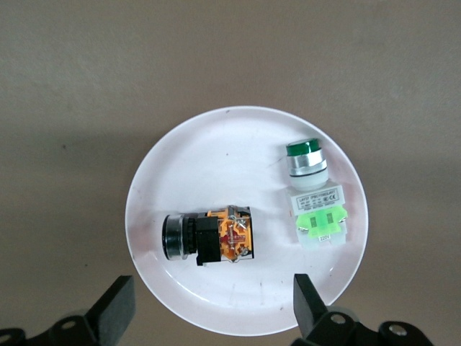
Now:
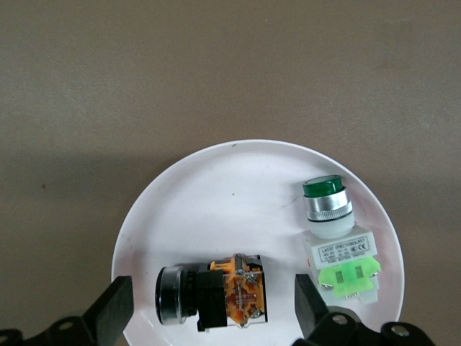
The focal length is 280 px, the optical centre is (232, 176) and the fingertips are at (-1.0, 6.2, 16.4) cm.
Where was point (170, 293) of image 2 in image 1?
[174, 235]
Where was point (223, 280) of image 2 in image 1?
[218, 224]
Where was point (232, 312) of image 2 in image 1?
[225, 250]
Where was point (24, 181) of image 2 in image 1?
[47, 142]
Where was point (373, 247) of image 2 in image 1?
[341, 197]
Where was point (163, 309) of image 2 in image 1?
[169, 247]
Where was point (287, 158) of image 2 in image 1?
[274, 123]
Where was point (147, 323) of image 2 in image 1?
[155, 260]
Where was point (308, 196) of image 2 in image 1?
[290, 155]
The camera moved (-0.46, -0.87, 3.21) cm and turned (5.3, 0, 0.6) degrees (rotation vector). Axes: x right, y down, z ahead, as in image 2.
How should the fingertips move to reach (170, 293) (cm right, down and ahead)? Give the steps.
Match in image 1: (174, 235)
Lens distortion: small
With the camera's turn undone = (174, 235) rotated by (-5.3, 0, -0.6) degrees = (173, 263)
Disparity in y = 263 - 293 = -30 px
Pixels from centre = 263 - 176 = 87 px
Depth = (focal length × move down - pixels from centre × move ahead) / disparity = (280 × (-0.87) - 87 × 3.21) / (-30) = (-243.6 - 279.27) / (-30) = -522.87 / (-30) = 17.4 cm
Right of the camera = (x - centre x) × depth / focal length = (170 - 232) × 17.4 / 280 = -3.9 cm
Down from the camera = (y - centre y) × depth / focal length = (293 - 176) × 17.4 / 280 = 7.3 cm
From the fingertips = (right, down, depth) - fingertips = (-3.9, 7.3, 17.4) - (-1.0, 6.2, 16.4) = (-2.9, 1.1, 1.0) cm
Between the fingers? maybe
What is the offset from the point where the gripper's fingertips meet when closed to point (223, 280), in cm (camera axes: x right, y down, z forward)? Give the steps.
Match in image 1: (218, 224)
Lens distortion: small
With the camera's turn undone = (218, 224) rotated by (-5.3, 0, -0.6) degrees = (218, 251)
Disparity in y = 251 - 280 = -29 px
Pixels from centre = 251 - 176 = 75 px
Depth = (focal length × move down - pixels from centre × move ahead) / disparity = (280 × (-0.87) - 75 × 3.21) / (-29) = (-243.6 - 240.75) / (-29) = -484.35 / (-29) = 16.7 cm
Right of the camera = (x - centre x) × depth / focal length = (223 - 232) × 16.7 / 280 = -0.5 cm
Down from the camera = (y - centre y) × depth / focal length = (280 - 176) × 16.7 / 280 = 6.2 cm
From the fingertips = (right, down, depth) - fingertips = (-0.5, 6.2, 16.7) - (-1.0, 6.2, 16.4) = (0.5, 0.0, 0.3) cm
Between the fingers? yes
